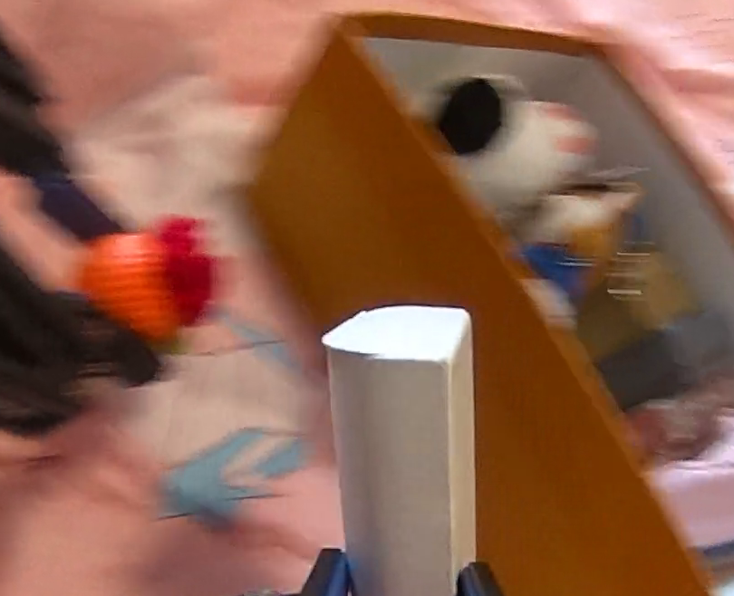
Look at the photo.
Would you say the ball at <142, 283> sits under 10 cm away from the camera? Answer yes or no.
no
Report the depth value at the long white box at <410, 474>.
approximately 11.8 cm
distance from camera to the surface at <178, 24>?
approximately 31.8 cm
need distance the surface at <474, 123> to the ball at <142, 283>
approximately 18.7 cm
